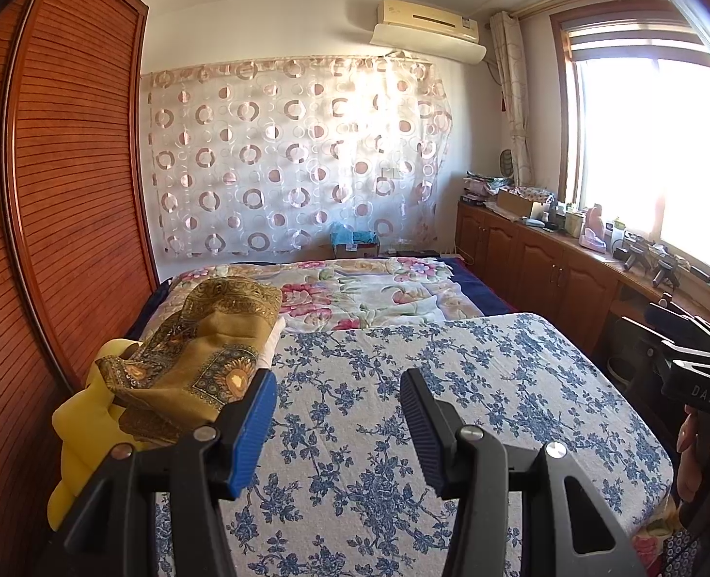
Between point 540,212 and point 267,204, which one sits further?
point 267,204

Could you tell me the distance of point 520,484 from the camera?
0.200 feet

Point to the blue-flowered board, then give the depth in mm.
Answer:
[439, 365], 416 mm

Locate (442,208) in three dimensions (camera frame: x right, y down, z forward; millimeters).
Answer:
(699, -634, 2243)

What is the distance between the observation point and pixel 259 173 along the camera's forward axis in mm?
1848

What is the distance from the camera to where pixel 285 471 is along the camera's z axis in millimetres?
256

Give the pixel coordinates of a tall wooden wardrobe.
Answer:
(51, 196)

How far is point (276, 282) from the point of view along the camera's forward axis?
127.8 cm

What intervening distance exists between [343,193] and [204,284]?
1734mm

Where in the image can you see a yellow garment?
(85, 428)

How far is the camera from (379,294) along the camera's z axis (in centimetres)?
120.8

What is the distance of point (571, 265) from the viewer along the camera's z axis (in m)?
1.226

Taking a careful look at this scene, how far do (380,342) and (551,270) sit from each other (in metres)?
1.391

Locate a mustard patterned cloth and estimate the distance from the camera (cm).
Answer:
(206, 360), 30.4 cm

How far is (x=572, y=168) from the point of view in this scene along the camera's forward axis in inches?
59.20

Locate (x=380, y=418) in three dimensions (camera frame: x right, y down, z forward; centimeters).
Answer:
(3.1, 15.2, 32.6)

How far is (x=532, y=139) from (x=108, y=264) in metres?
2.581

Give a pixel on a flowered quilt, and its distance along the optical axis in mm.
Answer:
(367, 292), 1227 mm

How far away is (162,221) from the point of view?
1.809 metres

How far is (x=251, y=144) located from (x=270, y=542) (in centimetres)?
206.6

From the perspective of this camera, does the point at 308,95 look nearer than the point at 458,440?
No

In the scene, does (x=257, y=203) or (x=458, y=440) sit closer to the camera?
(x=458, y=440)
